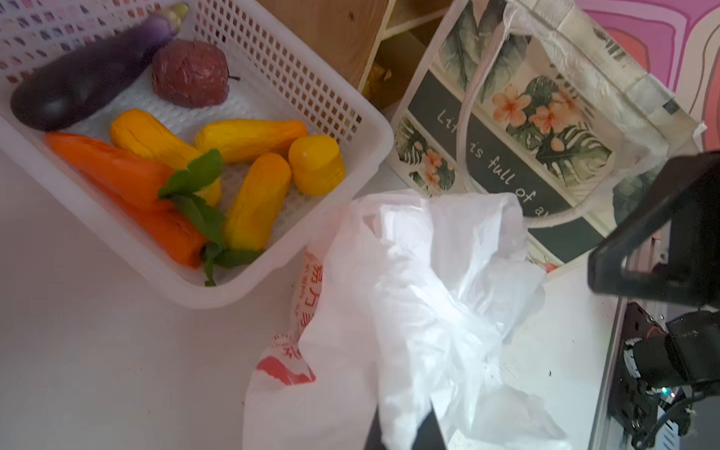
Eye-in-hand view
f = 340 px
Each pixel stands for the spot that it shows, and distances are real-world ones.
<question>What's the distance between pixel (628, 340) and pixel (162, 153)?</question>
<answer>Around 642 mm, point to point.</answer>
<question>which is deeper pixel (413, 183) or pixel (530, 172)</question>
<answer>That would be pixel (413, 183).</answer>
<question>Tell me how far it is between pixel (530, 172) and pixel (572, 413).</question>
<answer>Around 292 mm, point to point.</answer>
